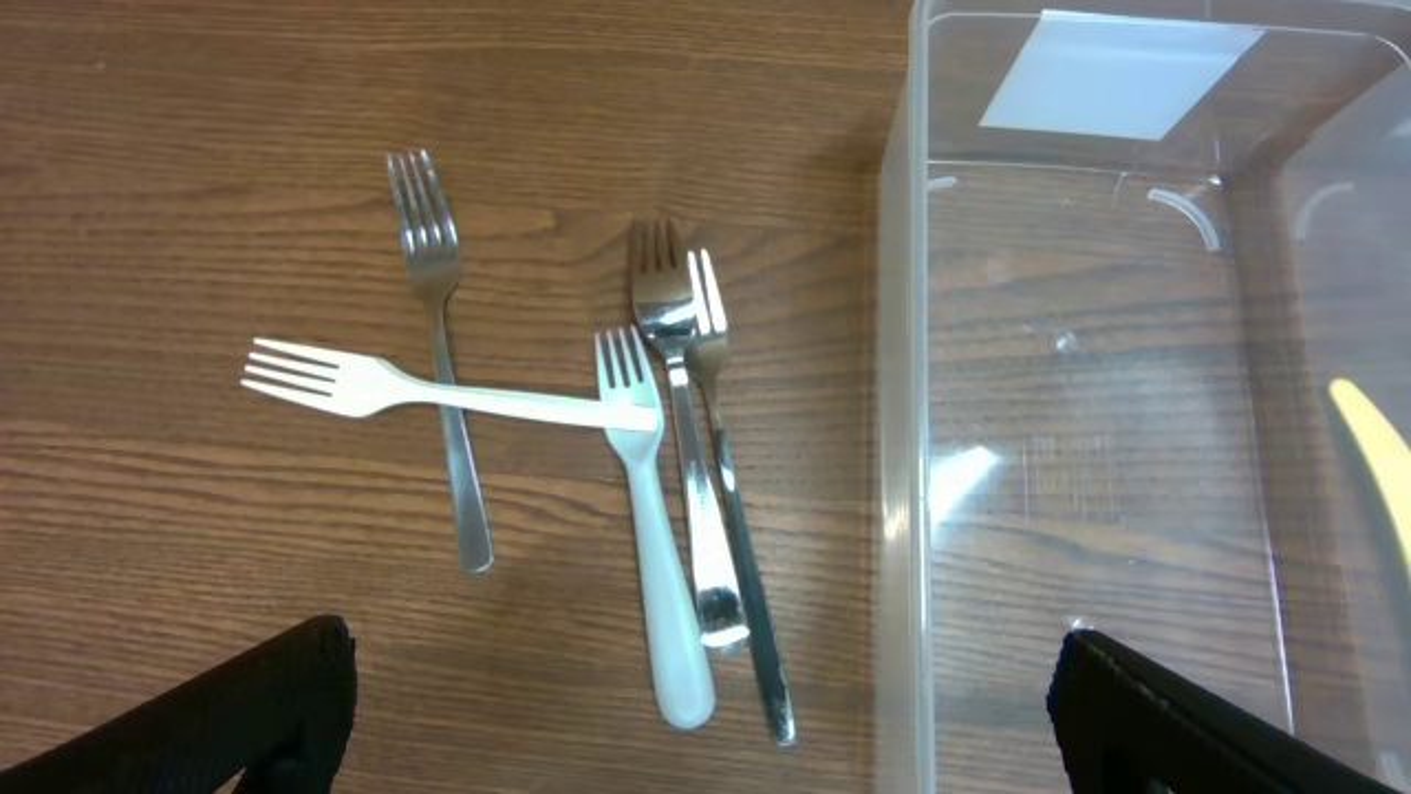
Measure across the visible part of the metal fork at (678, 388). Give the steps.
Real size ≈ 18.7 cm
Opposite edges: (651, 224), (722, 650)
Size in the image = √((722 - 651)² + (650 - 224)²) = 432 px
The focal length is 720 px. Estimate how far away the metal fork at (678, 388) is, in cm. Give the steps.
Distance = focal length × real size / size in the image = 720 × 18.7 / 432 = 31.2 cm
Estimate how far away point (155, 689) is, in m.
0.28
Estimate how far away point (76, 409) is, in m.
0.31
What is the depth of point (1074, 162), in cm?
33.1
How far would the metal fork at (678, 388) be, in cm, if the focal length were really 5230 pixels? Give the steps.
Distance = focal length × real size / size in the image = 5230 × 18.7 / 432 = 226.4 cm
